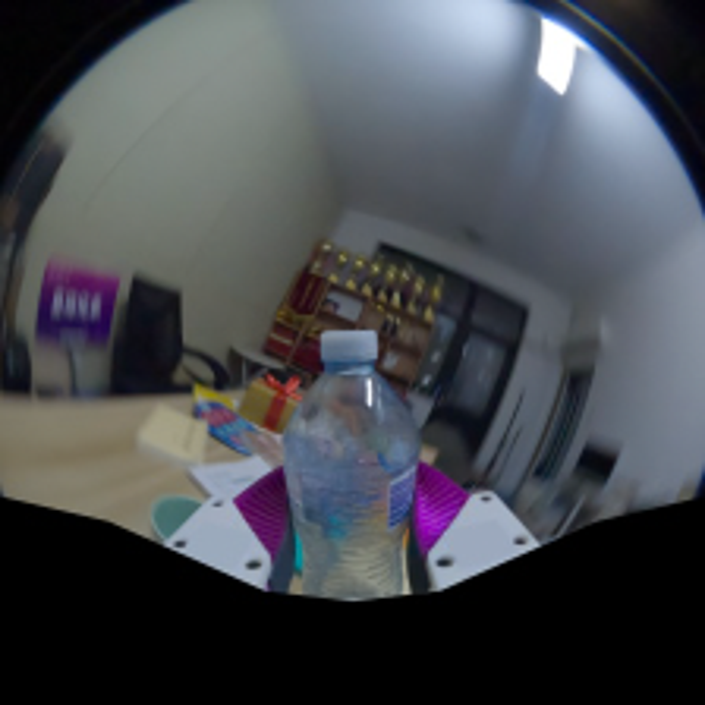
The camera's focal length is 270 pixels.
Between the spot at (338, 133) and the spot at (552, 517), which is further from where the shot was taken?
the spot at (338, 133)
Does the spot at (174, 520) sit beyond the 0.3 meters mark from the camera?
No.
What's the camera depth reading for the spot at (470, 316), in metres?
I'd estimate 3.44 meters.
